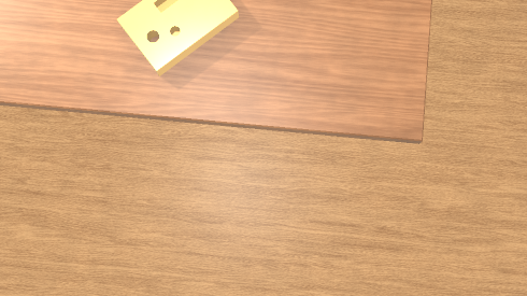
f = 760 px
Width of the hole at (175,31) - 15 mm
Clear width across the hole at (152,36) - 19 mm
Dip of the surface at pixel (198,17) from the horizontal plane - 0 deg
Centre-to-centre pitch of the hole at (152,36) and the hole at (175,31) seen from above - 34 mm
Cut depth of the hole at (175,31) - 27 mm
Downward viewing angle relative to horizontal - 82 deg
